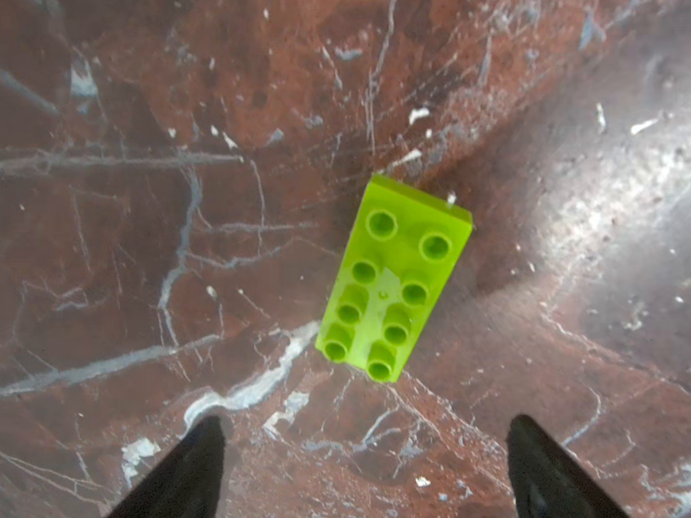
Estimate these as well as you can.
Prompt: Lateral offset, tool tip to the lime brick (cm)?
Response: right 0.8

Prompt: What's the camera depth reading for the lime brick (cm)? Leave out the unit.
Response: 11.6

